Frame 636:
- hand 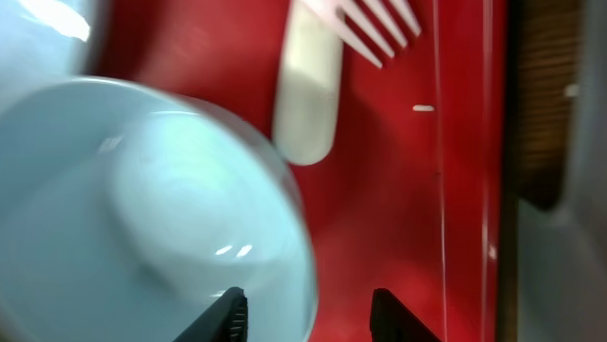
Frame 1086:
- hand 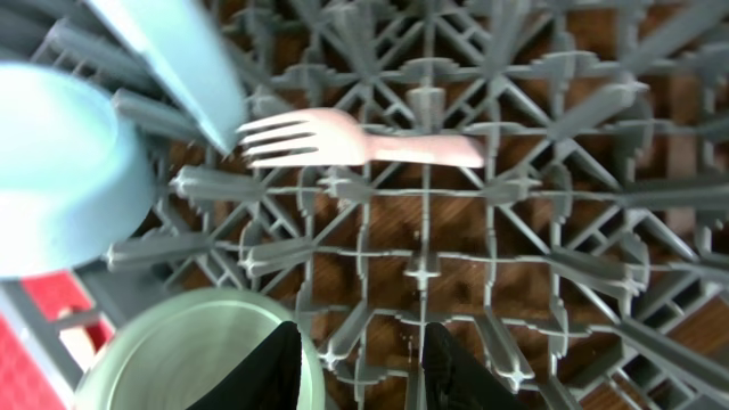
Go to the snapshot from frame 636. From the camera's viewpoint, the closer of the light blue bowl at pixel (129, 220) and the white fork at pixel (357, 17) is the white fork.
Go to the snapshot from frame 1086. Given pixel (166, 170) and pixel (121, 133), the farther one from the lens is pixel (166, 170).
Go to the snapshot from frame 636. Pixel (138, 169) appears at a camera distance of 15 centimetres.
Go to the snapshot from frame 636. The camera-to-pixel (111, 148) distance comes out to 14 centimetres.
